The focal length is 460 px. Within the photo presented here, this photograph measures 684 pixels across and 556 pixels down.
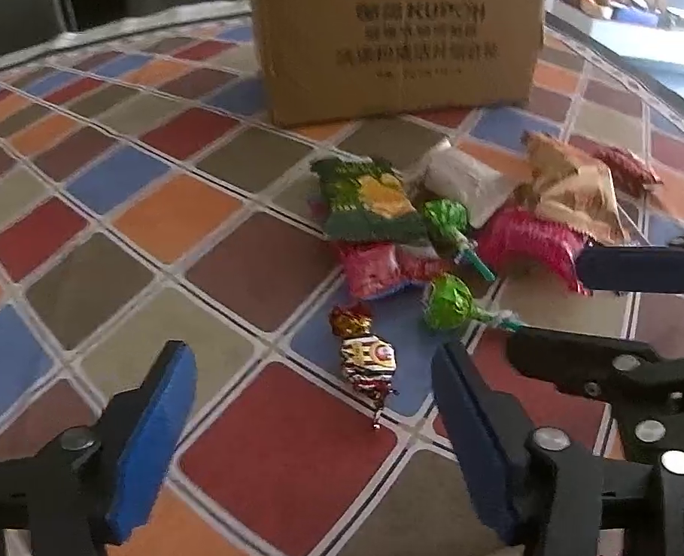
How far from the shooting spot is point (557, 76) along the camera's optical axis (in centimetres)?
42.2

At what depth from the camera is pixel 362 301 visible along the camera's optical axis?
22.7 centimetres

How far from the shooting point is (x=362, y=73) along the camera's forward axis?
0.315m

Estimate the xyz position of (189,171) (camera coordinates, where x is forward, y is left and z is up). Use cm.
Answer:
(30.7, 10.7, 7.4)

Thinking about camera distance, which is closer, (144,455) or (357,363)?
(144,455)

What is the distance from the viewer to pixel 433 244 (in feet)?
0.805

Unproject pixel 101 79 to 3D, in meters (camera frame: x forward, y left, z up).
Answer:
(0.453, 0.282, 0.228)

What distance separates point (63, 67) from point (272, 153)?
1.398 ft

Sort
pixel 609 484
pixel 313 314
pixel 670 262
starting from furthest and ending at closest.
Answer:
pixel 313 314, pixel 670 262, pixel 609 484

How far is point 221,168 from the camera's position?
309 mm

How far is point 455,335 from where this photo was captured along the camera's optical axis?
0.211m

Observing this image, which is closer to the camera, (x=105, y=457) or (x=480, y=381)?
(x=105, y=457)

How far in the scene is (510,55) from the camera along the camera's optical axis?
0.325 m

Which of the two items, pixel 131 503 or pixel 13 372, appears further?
pixel 13 372

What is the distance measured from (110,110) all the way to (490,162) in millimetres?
347

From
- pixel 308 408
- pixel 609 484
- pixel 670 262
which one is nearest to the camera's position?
pixel 609 484

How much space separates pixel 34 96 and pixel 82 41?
22.8 cm

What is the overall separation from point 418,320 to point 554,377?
0.297 feet

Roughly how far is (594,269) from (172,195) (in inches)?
9.92

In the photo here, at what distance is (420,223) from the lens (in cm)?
23.3

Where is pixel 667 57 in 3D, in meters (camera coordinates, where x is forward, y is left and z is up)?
(2.051, -2.013, 1.252)

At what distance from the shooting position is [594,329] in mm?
208

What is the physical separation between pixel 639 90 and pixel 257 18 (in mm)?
421
